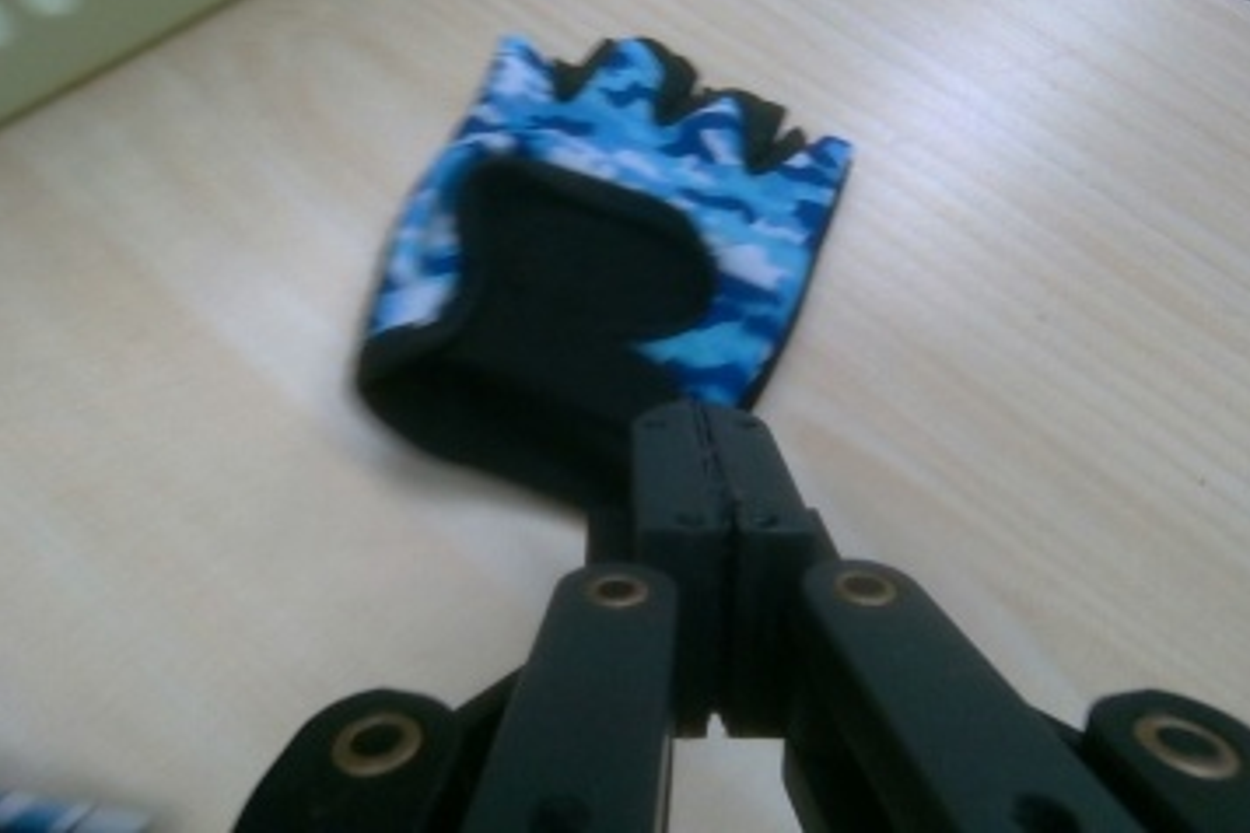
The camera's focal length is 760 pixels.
| width of the blue camouflage glove in scene (millimetres) | 89 |
| lens-to-blue camouflage glove distance (millimetres) | 168 |
